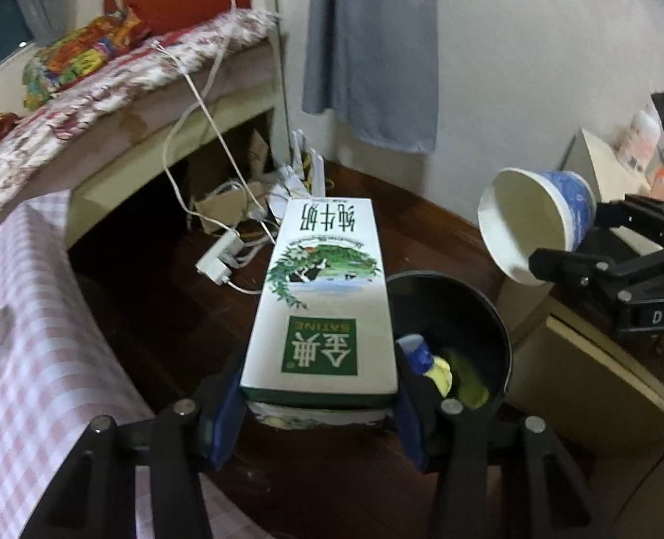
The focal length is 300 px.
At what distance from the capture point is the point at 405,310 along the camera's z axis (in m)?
0.485

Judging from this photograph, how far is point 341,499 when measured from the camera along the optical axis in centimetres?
41.8

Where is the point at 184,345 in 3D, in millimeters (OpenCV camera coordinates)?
(-332, 171, 597)

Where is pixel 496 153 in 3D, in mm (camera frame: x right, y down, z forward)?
(375, -262, 562)

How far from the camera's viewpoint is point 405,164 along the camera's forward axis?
2.456 feet

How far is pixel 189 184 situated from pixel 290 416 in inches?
34.37

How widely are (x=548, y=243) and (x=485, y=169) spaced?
556 mm

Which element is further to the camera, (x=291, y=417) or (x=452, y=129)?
(x=452, y=129)

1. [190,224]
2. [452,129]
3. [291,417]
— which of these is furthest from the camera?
[190,224]

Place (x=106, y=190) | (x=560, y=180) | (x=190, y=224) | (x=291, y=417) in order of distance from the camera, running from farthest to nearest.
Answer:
1. (x=190, y=224)
2. (x=106, y=190)
3. (x=560, y=180)
4. (x=291, y=417)

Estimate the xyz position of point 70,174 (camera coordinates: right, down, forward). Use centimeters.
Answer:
(-48.4, -18.2, 37.3)

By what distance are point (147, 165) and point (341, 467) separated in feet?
2.410

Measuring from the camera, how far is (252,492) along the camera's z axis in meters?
0.401

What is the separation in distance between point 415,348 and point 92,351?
486 millimetres

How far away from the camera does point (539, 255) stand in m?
0.135

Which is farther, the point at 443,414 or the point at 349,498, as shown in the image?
the point at 349,498

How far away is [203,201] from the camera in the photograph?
732mm

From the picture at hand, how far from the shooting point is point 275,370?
9.4cm

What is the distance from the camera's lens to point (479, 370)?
433mm

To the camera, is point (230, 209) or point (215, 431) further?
point (230, 209)

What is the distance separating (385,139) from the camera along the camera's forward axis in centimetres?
50.6

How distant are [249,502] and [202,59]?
2.910 feet

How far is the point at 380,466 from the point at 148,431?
0.526m
